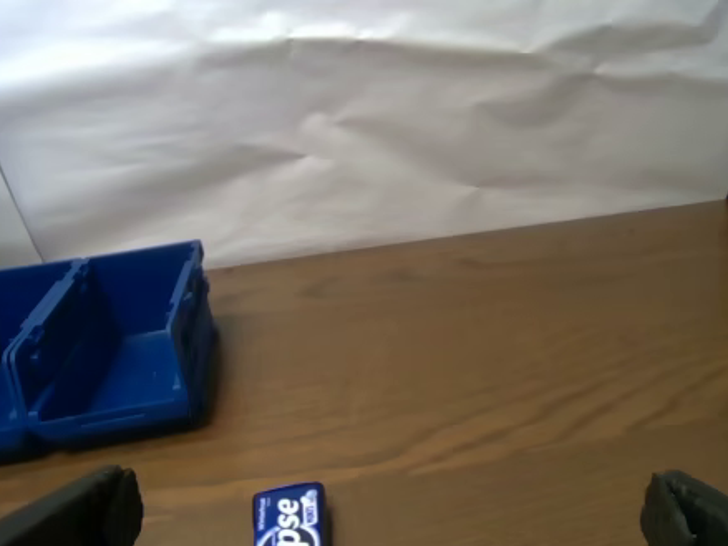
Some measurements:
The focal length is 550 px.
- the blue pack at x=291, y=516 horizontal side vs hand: left
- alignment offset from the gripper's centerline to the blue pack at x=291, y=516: 0.057 meters to the left / 0.155 meters down
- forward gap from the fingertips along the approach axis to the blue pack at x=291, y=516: 0.119 meters
